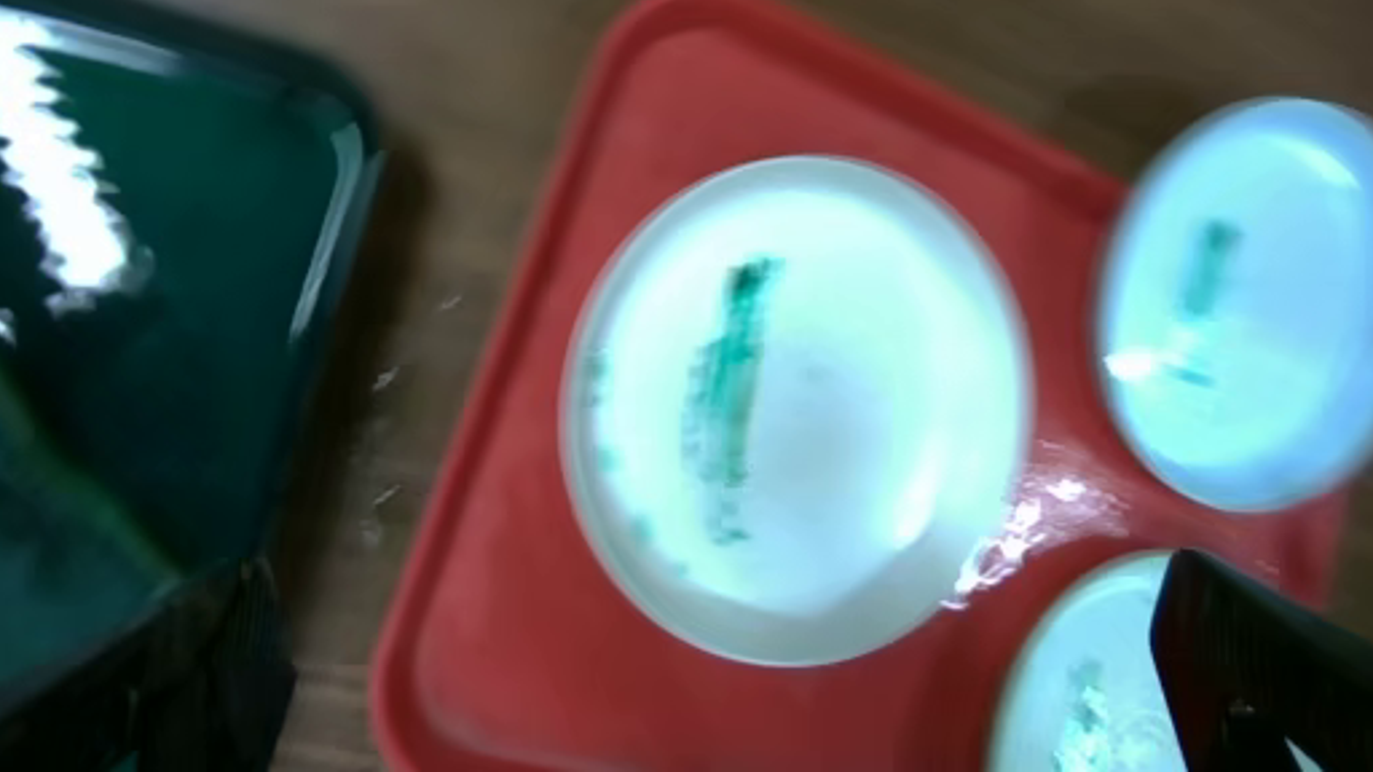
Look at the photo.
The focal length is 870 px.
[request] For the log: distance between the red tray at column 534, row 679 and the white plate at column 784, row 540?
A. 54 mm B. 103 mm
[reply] B.
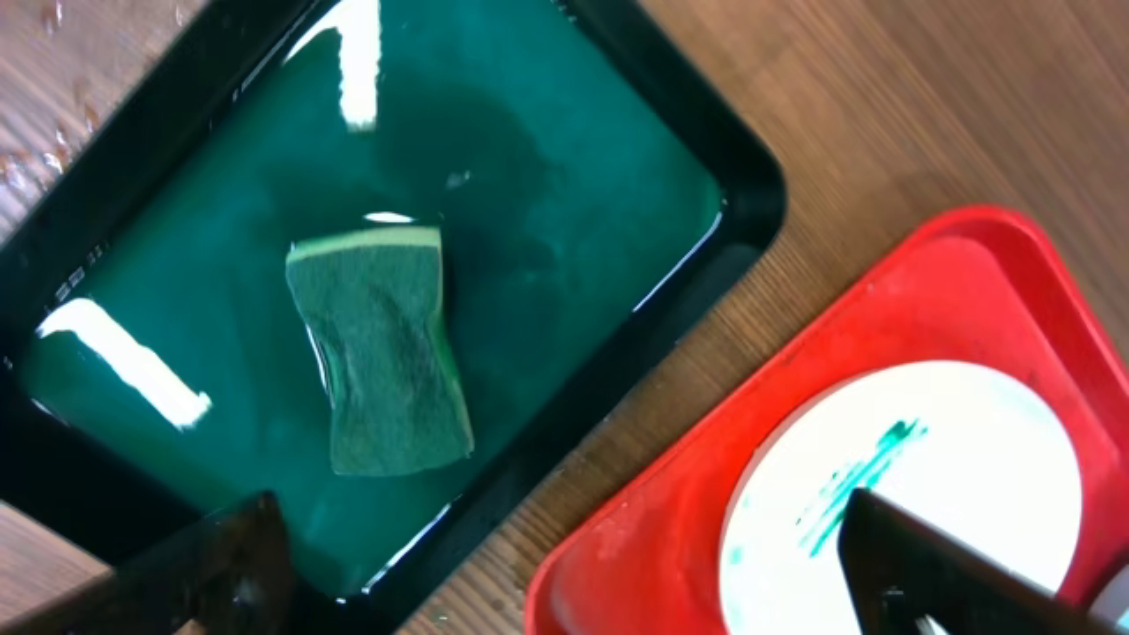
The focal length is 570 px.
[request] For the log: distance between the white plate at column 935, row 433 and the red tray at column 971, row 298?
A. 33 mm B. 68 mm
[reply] B.
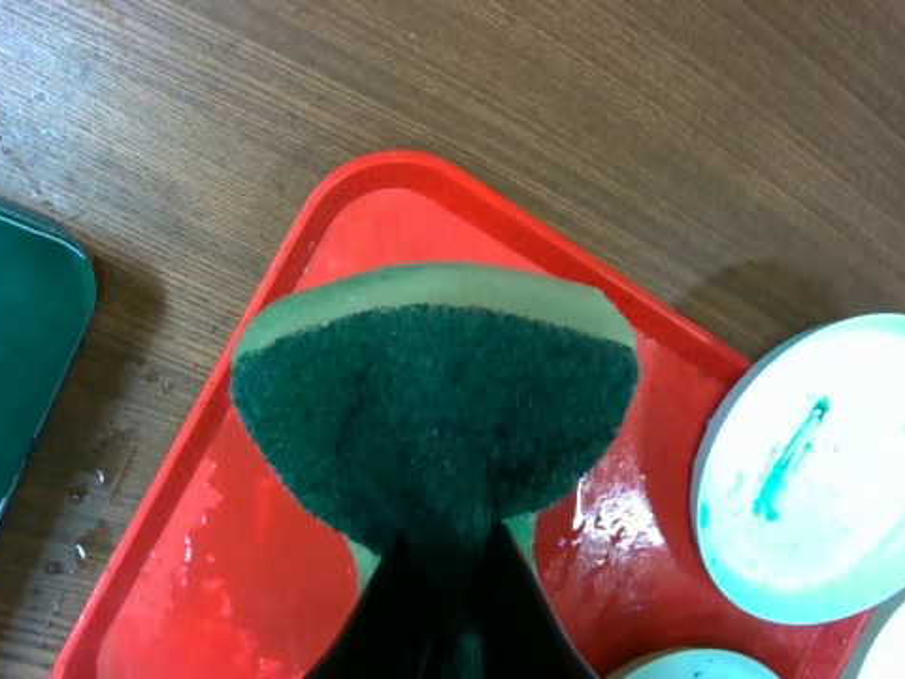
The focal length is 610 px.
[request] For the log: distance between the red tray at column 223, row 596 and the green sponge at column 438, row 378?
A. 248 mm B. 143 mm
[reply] A.
